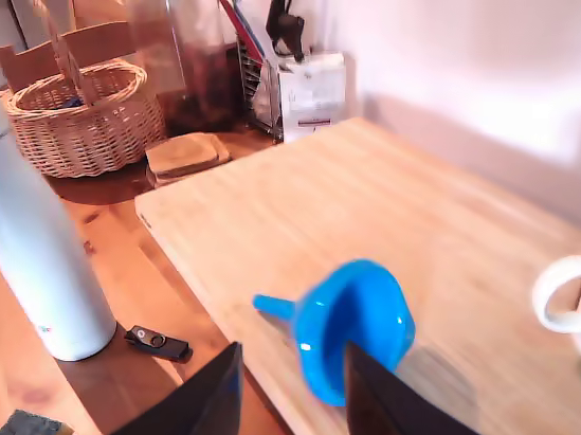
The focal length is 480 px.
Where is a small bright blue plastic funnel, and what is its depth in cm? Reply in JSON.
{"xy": [357, 306], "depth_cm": 27.5}
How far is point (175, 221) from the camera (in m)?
0.432
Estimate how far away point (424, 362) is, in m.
0.302
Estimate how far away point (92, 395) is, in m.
0.461
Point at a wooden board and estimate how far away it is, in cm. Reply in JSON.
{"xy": [268, 222], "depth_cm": 42.3}
